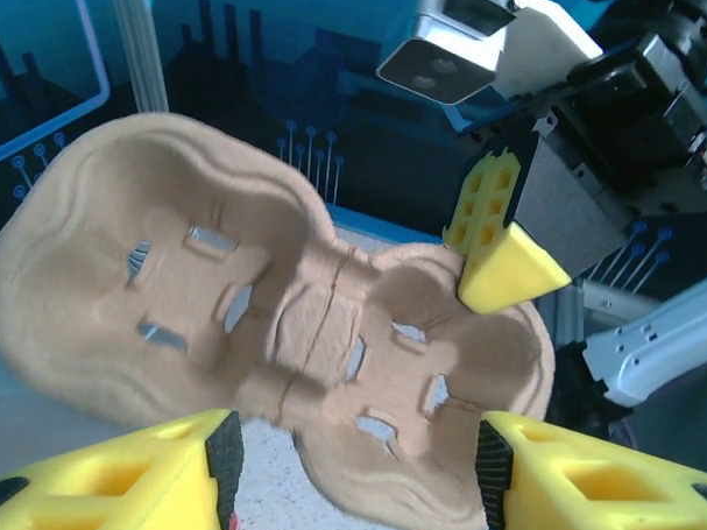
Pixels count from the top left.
Give the depth of the carrier at pixel (269, 326) relative to the camera. Use centimeters. -> 16.0 cm
Is it the point at (361, 529) or the point at (86, 157) that's closer to the camera? -> the point at (86, 157)
What's the camera depth reading for the point at (651, 172) in centimeters? -> 17.0 cm
Would you say the point at (219, 261) lies more than 40 cm from where the camera is? -> no
